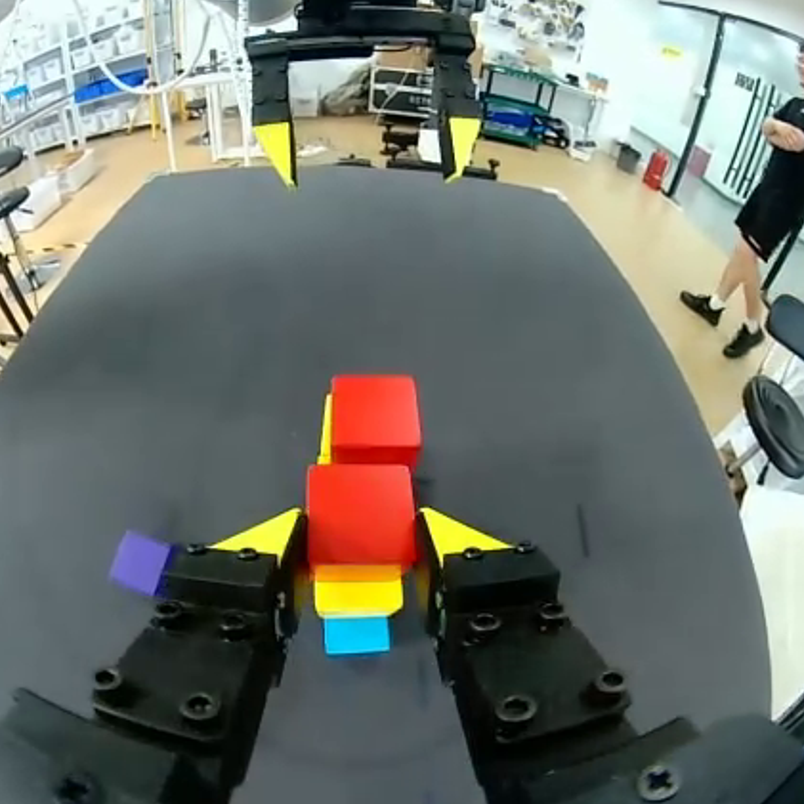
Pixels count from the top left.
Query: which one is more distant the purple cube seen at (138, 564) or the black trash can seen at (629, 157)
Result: black trash can
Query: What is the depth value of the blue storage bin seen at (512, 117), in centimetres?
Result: 328.8
